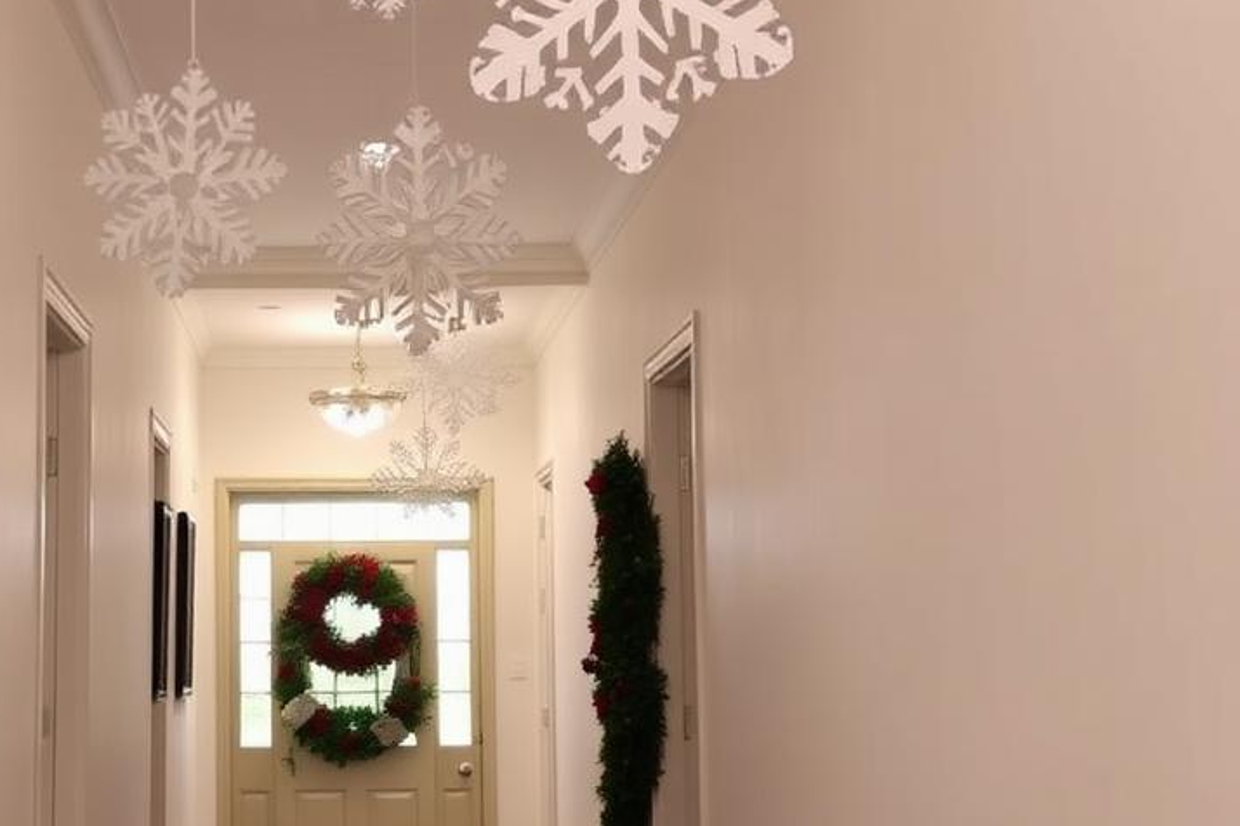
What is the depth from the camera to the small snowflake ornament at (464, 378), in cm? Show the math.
Edges: (408, 404), (520, 360)
True size across the view ≈ 27.1 cm
Size in the image = sqrt((520 - 408)^2 + (404 - 360)^2) = 120 px
Focal length ≈ 1860 px
Depth = focal length * true size / size in the image = 1860 * 27.1 / 120 = 420.1 cm
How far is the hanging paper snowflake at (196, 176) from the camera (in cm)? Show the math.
Edges: (105, 254), (268, 150)
True size across the view ≈ 26.5 cm
Size in the image = sqrt((268 - 105)^2 + (254 - 150)^2) = 193 px
Depth = focal length * true size / size in the image = 1860 * 26.5 / 193 = 255.4 cm
